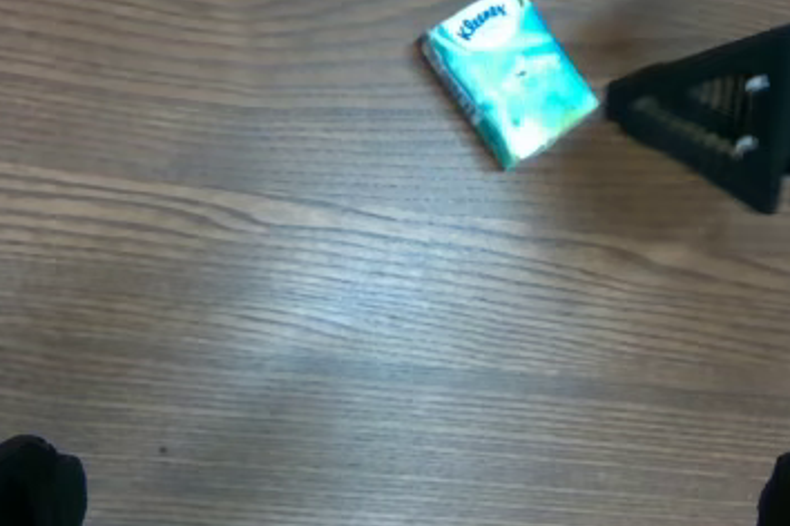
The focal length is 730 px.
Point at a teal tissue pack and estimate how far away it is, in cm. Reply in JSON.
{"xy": [494, 54], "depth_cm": 33.7}
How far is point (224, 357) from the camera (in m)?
0.321
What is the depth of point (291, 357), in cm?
32.7
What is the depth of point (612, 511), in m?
0.352
